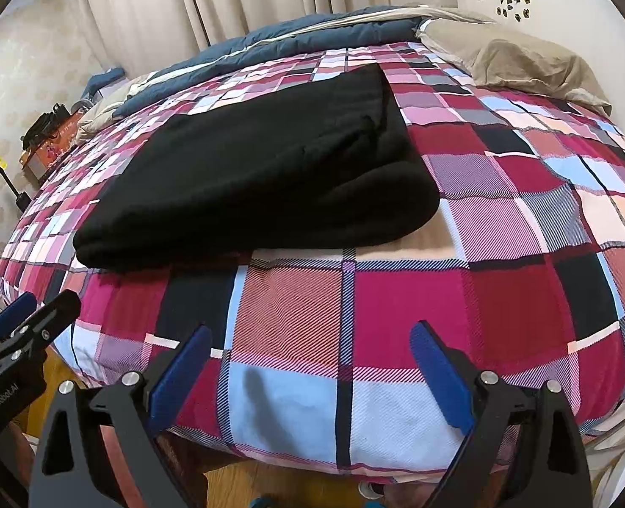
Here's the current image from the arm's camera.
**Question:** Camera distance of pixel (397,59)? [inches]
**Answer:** about 17.7in

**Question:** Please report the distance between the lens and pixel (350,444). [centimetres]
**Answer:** about 9.2cm

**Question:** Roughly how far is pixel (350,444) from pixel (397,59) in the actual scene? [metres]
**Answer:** about 0.664m

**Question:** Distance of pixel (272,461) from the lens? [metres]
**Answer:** about 0.104m

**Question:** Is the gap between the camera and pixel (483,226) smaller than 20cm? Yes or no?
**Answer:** yes

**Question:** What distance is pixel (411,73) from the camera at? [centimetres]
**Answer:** about 37.0cm

